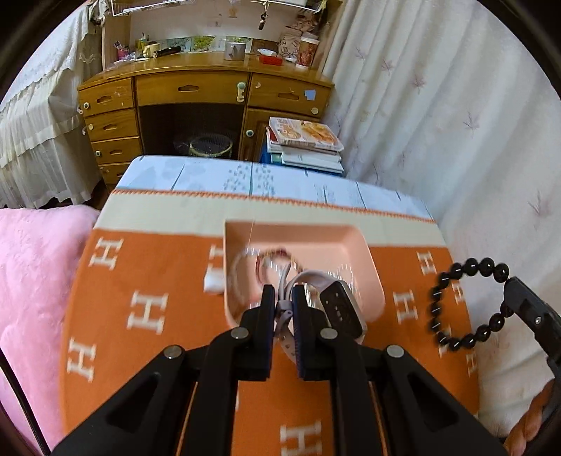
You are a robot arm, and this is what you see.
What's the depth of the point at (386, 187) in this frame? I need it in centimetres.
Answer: 58.9 centimetres
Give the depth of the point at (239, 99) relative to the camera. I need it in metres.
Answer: 0.742 metres
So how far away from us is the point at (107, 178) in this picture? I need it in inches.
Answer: 36.4 inches
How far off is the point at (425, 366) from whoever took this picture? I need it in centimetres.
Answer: 22.1 centimetres
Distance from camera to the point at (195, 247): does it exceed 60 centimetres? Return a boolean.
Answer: false
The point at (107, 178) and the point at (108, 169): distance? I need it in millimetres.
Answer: 75 millimetres
